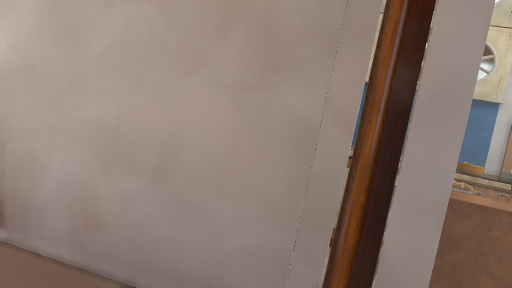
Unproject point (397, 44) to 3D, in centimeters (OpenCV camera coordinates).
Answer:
(63.1, -44.4, 152.7)

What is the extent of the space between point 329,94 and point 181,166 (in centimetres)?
79.3

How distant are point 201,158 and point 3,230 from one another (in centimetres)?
127.5

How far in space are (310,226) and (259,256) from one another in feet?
0.93

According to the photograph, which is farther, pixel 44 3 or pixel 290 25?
pixel 44 3

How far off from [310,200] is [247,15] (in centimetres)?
91.7

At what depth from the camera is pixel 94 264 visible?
5.946ft

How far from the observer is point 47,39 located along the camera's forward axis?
1888 mm

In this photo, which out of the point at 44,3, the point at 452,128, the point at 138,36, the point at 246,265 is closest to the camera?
the point at 452,128

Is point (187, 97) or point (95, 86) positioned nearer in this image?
point (187, 97)

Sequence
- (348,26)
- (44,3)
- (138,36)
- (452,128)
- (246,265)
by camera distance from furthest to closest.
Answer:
(44,3) → (138,36) → (246,265) → (348,26) → (452,128)

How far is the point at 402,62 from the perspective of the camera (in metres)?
1.52

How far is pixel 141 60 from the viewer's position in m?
1.75

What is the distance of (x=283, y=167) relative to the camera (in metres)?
1.58

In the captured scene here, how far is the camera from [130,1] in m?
1.77

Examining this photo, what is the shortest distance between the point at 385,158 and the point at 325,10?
719 mm

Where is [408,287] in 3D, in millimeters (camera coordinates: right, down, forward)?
(650, 611, 1458)

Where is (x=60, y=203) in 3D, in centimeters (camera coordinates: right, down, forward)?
(-106.4, 32.4, 186.3)

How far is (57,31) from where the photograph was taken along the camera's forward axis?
6.146 ft

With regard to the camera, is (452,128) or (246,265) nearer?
(452,128)

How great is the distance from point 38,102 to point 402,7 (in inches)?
76.06

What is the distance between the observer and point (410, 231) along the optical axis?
4.783 feet

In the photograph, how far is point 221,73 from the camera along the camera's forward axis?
1656 mm
